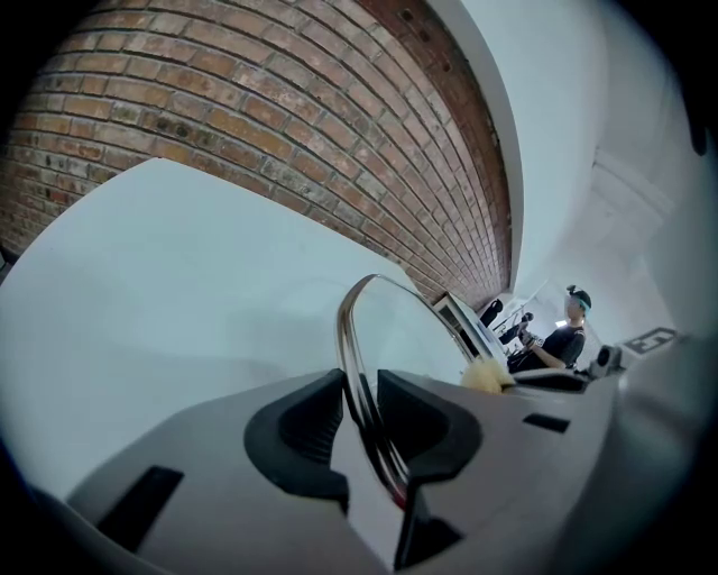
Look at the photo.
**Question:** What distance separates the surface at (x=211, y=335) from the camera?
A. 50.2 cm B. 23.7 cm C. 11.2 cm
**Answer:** C.

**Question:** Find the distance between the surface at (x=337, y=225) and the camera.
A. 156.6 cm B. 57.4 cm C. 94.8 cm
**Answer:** B.

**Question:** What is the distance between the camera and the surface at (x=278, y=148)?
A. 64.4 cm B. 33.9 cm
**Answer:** B.

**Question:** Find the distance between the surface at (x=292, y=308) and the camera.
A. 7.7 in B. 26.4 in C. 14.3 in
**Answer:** A.

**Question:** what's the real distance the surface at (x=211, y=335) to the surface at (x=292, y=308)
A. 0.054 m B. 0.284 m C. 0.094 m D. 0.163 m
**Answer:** C.

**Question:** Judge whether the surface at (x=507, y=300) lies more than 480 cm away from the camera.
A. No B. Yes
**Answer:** A.

